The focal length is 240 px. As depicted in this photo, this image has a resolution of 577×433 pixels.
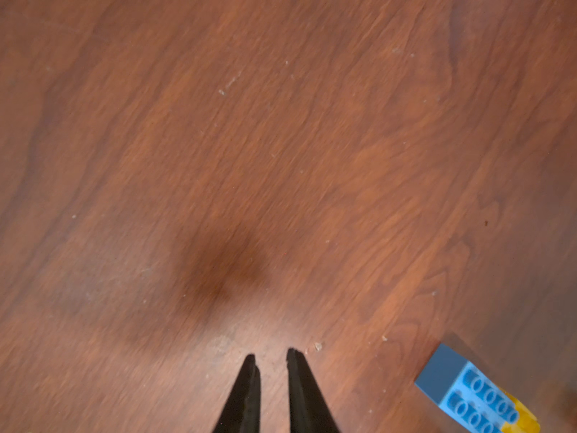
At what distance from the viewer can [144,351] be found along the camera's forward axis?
0.344 feet

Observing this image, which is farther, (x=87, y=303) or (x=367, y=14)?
(x=367, y=14)

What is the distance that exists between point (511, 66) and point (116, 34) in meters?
0.204

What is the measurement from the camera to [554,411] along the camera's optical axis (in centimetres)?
21.9

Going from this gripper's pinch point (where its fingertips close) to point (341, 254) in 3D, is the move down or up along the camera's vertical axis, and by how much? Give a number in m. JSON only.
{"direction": "up", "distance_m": 0.033}

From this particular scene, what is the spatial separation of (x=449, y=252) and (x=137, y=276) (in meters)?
0.173

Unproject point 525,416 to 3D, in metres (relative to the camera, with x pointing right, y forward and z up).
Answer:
(0.160, 0.169, -0.126)

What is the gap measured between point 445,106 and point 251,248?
0.128 meters

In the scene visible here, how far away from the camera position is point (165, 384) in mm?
110

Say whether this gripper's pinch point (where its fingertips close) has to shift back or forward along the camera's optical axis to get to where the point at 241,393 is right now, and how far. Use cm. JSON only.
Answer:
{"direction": "back", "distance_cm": 2.5}

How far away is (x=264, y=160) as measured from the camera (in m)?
0.111

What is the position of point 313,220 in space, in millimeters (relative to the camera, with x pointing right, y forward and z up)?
(12, 122, -2)

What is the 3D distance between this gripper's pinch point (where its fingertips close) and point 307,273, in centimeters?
4.1

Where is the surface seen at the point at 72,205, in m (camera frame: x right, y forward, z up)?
(-0.083, 0.090, 0.004)

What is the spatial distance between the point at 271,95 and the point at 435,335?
0.554 ft

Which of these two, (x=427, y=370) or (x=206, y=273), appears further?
(x=427, y=370)

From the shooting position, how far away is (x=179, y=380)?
0.112 m

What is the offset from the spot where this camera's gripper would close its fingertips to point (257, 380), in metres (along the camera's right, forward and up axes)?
(-0.006, -0.016, 0.001)

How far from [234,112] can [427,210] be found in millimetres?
119

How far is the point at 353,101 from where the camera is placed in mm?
121

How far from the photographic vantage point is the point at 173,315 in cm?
10.7

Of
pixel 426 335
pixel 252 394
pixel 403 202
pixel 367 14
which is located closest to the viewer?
pixel 252 394

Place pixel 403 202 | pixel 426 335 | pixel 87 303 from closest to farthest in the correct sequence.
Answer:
pixel 87 303 < pixel 403 202 < pixel 426 335

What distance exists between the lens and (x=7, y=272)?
0.086m

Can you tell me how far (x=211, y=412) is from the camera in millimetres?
119

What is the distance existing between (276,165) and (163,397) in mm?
115

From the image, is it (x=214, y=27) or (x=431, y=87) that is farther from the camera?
(x=431, y=87)
